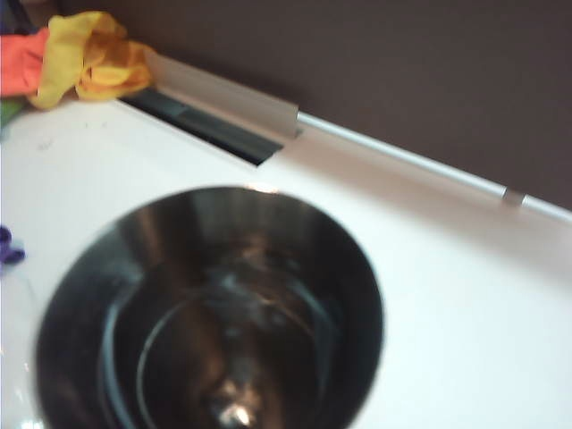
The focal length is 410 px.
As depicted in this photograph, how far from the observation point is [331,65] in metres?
0.57

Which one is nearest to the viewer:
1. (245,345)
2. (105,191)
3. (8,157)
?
(245,345)

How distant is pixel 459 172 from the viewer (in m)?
0.56

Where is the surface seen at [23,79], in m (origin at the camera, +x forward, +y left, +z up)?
(0.704, 0.462, 0.230)

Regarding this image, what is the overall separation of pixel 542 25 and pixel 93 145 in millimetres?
622

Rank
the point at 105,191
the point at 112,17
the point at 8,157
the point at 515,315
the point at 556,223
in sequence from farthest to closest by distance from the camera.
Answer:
the point at 112,17
the point at 8,157
the point at 105,191
the point at 556,223
the point at 515,315

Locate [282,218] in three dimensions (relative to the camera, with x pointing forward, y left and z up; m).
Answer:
(0.253, 0.005, -0.003)

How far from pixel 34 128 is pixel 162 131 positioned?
222 millimetres

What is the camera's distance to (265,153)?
0.63 m

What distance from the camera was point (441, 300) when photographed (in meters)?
0.43

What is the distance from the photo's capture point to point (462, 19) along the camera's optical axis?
17.21 inches

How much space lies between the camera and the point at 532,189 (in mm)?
501

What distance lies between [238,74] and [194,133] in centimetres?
12.9

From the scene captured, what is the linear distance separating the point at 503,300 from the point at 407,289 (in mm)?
98

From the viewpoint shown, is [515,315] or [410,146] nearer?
[515,315]

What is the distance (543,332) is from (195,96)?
642mm

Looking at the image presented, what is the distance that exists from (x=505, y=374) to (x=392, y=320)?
0.11 meters

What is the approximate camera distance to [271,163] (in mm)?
611

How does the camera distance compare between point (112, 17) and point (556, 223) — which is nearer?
point (556, 223)

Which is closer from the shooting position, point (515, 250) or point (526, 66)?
point (526, 66)

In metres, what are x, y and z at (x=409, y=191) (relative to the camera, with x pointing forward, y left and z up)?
(0.557, -0.162, 0.029)

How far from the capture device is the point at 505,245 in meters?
0.48

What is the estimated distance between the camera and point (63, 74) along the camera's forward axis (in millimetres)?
722
